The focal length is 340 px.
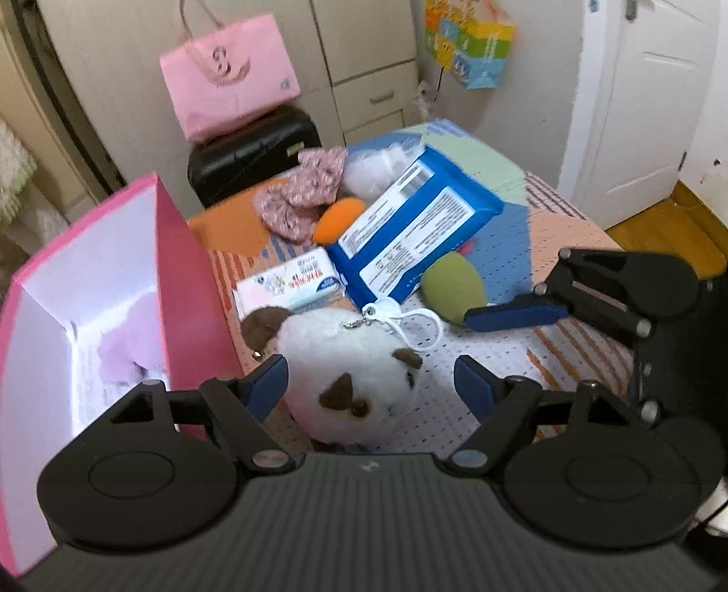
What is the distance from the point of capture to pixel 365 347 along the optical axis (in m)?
0.168

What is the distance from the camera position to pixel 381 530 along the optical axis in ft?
0.133

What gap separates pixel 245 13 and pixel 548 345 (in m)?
0.989

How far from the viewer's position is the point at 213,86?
2.190 ft

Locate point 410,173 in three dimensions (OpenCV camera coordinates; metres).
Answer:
(0.032, -0.082, 0.247)

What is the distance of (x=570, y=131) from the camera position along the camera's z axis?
2.103 feet

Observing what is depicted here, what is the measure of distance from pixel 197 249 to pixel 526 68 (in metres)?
0.816

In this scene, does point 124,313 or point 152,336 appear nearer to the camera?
point 152,336

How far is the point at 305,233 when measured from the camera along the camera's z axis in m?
0.296

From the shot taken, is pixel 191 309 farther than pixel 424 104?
No

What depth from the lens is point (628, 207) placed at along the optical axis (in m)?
1.005

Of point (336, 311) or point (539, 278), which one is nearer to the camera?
point (336, 311)

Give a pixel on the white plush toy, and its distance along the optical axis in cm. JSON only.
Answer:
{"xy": [355, 378], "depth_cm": 16.0}

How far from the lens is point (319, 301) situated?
25.5 cm

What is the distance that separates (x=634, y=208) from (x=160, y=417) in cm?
151.1

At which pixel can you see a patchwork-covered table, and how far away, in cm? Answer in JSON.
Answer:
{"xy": [523, 346], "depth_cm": 21.7}

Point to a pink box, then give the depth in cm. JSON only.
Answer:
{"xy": [182, 273], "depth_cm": 20.2}

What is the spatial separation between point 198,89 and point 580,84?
88.5cm

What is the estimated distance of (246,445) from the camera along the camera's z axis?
6.4 cm

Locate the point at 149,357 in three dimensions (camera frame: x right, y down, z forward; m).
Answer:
(-0.170, 0.059, 0.220)
